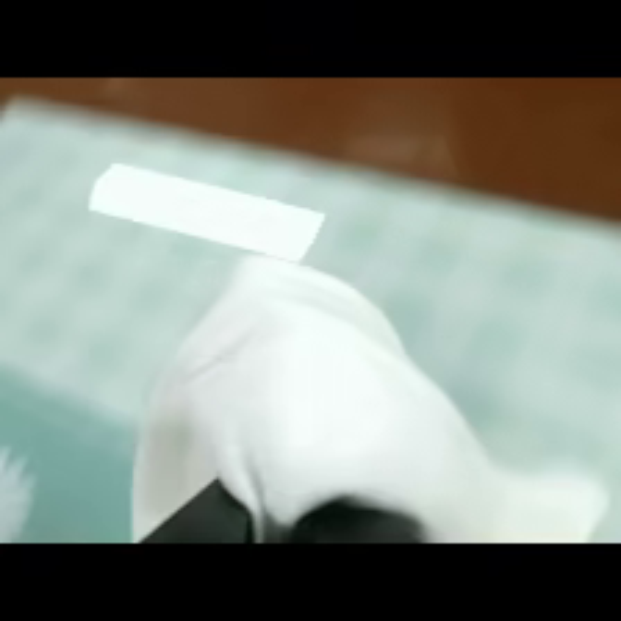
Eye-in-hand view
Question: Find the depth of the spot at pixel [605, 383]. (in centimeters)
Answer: Roughly 46.8 centimeters from the viewpoint.

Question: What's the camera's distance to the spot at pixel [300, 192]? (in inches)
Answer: Approximately 24.9 inches.

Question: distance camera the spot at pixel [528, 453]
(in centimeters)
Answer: The depth is 45.4 centimeters.

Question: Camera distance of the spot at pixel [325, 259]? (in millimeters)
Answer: Roughly 584 millimeters.

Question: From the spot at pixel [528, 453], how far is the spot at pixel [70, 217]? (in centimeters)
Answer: Approximately 50.3 centimeters.

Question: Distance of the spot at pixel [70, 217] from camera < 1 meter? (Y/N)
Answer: Y

